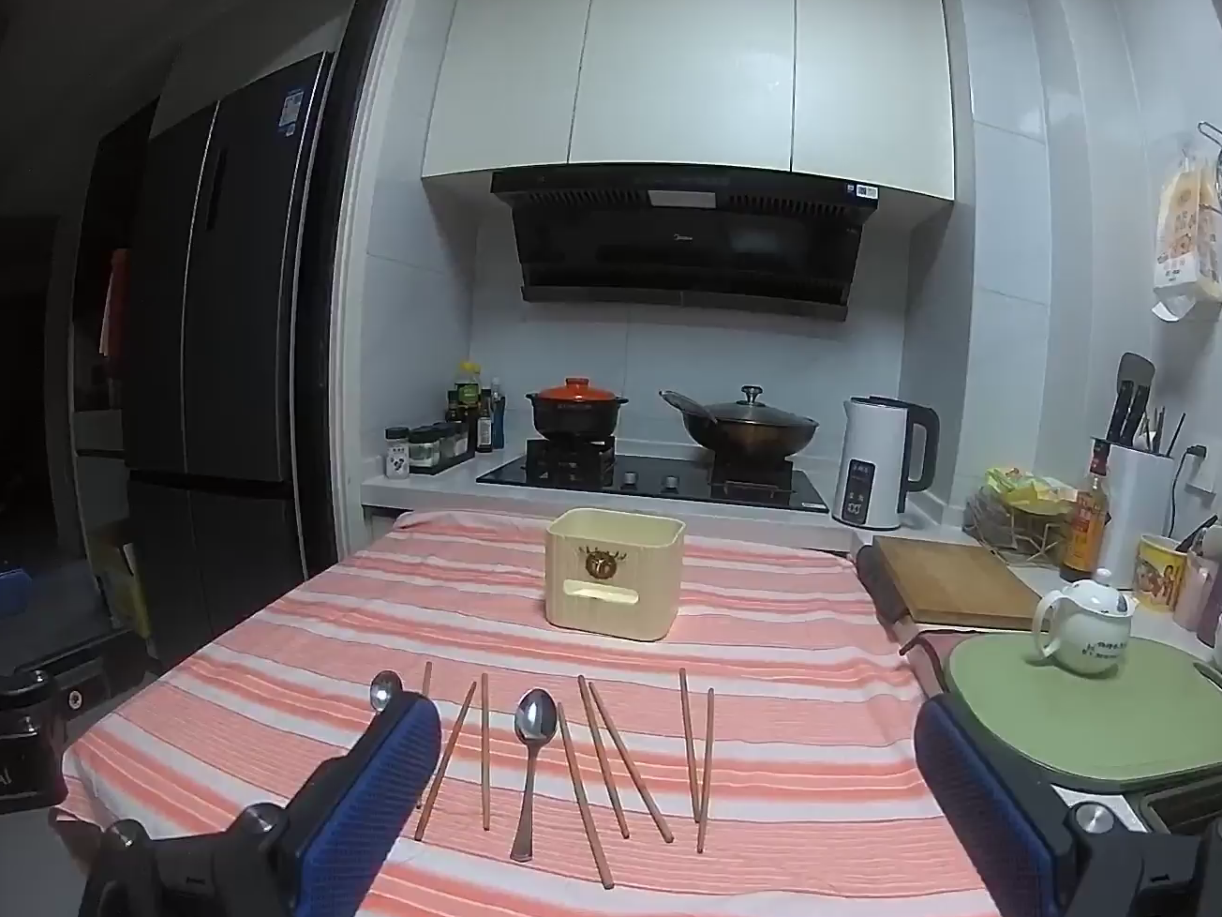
Q1. How far apart are the dark refrigerator at x=208, y=313 and the black cooktop at x=588, y=470 in real space, point to point?
A. 25.5cm B. 52.5cm C. 107.9cm
A1. C

Q2. Pick the farther one: the white kettle at x=874, y=482 or the cream utensil holder at x=609, y=563.
A. the cream utensil holder B. the white kettle
A2. B

Q3. narrower than 20cm, the cream utensil holder at x=609, y=563?
A. No B. Yes
A3. B

